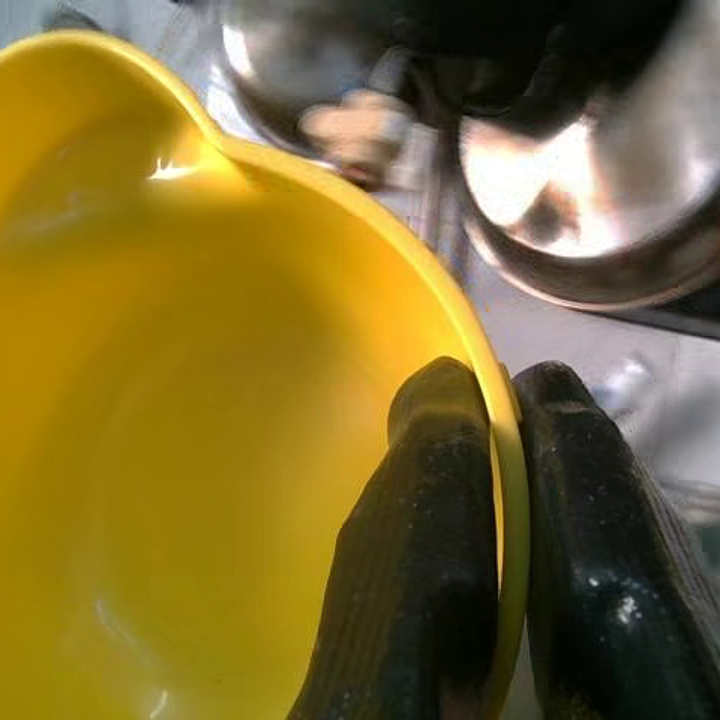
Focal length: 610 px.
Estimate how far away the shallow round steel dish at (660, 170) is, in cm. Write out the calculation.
True span ≈ 15.7 cm
Edges: (614, 82), (717, 277)
Span in the image = √((717 − 614)² + (277 − 82)²) = 221 px
Depth = focal length × true span ÷ span in the image = 610 × 15.7 ÷ 221 = 43.3 cm
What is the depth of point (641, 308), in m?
0.482
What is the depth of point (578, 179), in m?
0.446
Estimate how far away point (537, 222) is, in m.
0.464
